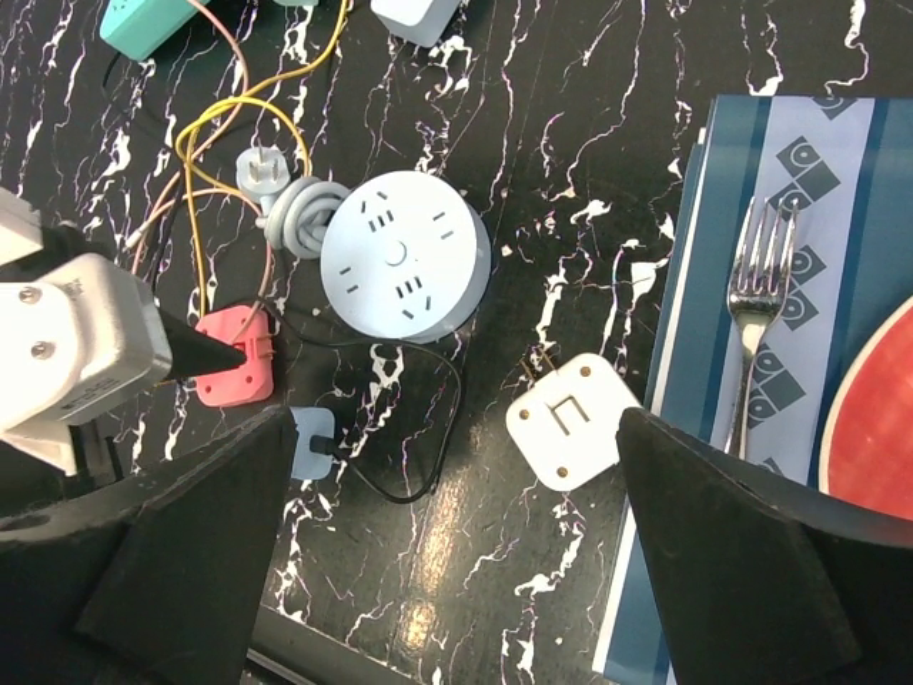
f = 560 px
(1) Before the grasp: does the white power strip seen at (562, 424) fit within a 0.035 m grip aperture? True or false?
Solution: false
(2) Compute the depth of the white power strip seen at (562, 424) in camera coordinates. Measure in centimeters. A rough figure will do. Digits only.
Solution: 29
